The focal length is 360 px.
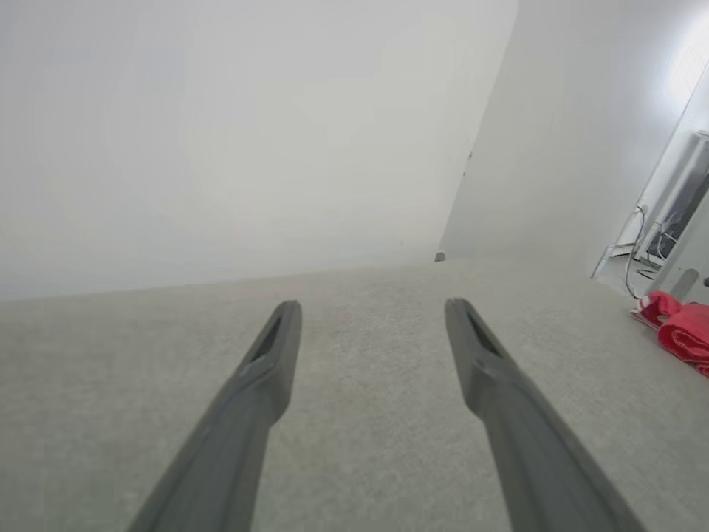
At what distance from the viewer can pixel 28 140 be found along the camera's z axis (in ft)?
1.10

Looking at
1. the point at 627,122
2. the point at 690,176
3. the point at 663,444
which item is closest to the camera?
the point at 663,444

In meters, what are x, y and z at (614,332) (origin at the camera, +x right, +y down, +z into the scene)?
(0.275, 0.070, 0.368)

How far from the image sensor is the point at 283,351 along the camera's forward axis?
0.09 m

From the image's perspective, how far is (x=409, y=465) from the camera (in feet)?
0.62

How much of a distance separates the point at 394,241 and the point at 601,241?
3.277ft

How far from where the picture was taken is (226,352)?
24.4cm

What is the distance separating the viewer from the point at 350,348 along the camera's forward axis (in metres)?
0.27

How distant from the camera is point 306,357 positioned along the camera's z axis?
251mm

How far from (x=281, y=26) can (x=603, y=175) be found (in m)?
1.02

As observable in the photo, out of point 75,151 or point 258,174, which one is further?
point 258,174

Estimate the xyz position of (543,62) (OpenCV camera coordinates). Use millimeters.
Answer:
(362, -390, 655)

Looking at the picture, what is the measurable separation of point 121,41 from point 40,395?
31.2 cm

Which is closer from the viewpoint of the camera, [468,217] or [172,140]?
[172,140]

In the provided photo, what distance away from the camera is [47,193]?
0.36 metres

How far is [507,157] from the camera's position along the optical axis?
0.74 metres

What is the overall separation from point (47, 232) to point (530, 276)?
1.797 ft

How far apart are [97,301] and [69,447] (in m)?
0.13

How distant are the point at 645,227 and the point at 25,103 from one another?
2449mm

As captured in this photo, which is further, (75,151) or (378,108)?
(378,108)

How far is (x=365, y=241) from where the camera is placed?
62.6 cm

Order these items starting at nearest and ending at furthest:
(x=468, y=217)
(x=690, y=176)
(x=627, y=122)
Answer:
(x=468, y=217) → (x=627, y=122) → (x=690, y=176)

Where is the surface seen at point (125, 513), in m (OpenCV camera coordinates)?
(-0.093, 0.100, 0.151)
